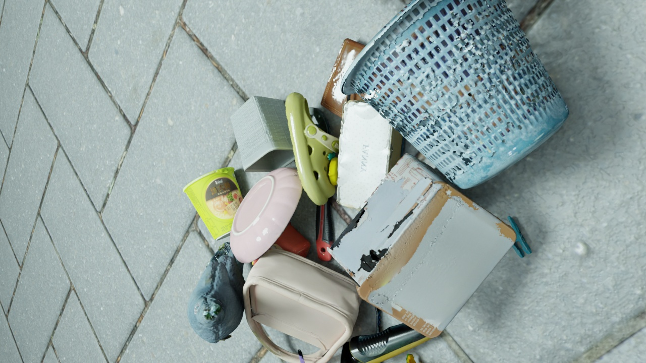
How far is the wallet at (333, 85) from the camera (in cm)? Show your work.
Edges: (363, 44), (336, 115)
Actual span across the line of sight ≈ 12.2 cm
Span in pixels = √((363 - 336)² + (115 - 44)²) = 76 px
Focal length ≈ 460 px
Distance = focal length × actual span / span in pixels = 460 × 12.2 / 76 = 73.8 cm
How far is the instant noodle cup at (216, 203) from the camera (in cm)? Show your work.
Edges: (193, 180), (228, 235)
Actual span across the line of sight ≈ 13.2 cm
Span in pixels = √((228 - 193)² + (235 - 180)²) = 65 px
Distance = focal length × actual span / span in pixels = 460 × 13.2 / 65 = 93.4 cm
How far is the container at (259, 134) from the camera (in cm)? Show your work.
Edges: (255, 96), (268, 171)
Actual span across the line of sight ≈ 14.0 cm
Span in pixels = √((268 - 255)² + (171 - 96)²) = 76 px
Distance = focal length × actual span / span in pixels = 460 × 14.0 / 76 = 84.7 cm
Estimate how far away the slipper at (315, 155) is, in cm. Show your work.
Edges: (298, 93), (320, 205)
Actual span across the line of sight ≈ 18.7 cm
Span in pixels = √((320 - 298)² + (205 - 93)²) = 114 px
Distance = focal length × actual span / span in pixels = 460 × 18.7 / 114 = 75.5 cm
